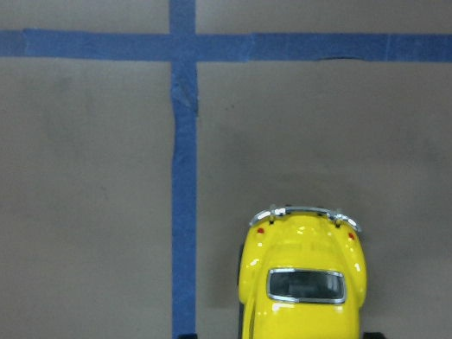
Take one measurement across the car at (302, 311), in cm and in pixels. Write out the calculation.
True size ≈ 4.0 cm
Edge pixels: (242, 309), (358, 314)
Size in the image = √((358 − 242)² + (314 − 309)²) = 116 px
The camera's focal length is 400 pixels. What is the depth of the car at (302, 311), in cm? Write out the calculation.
Distance from the camera = focal length × true size ÷ size in the image = 400 × 4.0 ÷ 116 = 13.8 cm
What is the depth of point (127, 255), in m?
0.169
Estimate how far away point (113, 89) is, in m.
0.159
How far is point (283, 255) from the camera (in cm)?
13.7
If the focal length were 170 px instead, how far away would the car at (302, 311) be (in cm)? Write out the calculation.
Distance from the camera = focal length × true size ÷ size in the image = 170 × 4.0 ÷ 116 = 5.9 cm
